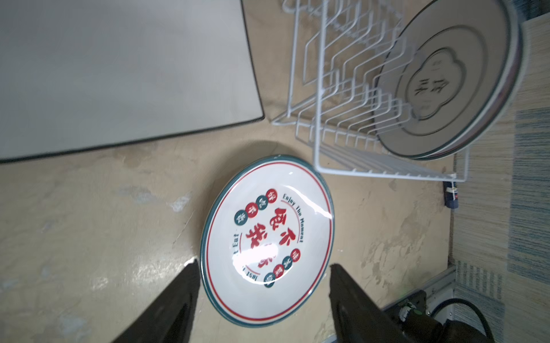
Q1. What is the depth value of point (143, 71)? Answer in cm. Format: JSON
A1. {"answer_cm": 16.5}

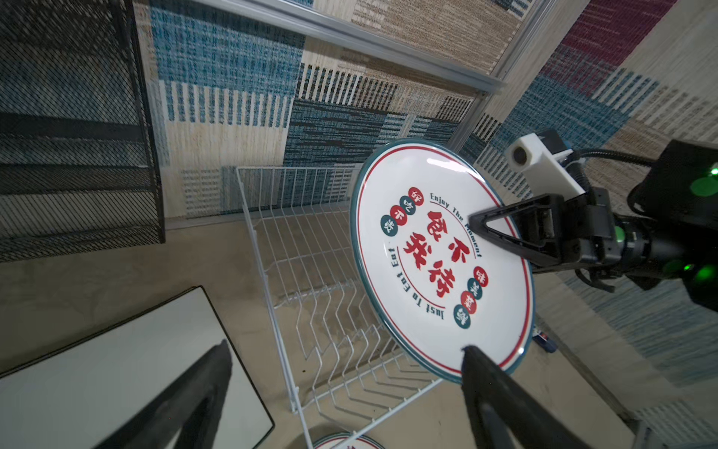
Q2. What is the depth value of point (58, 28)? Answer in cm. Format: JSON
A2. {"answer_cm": 29.2}

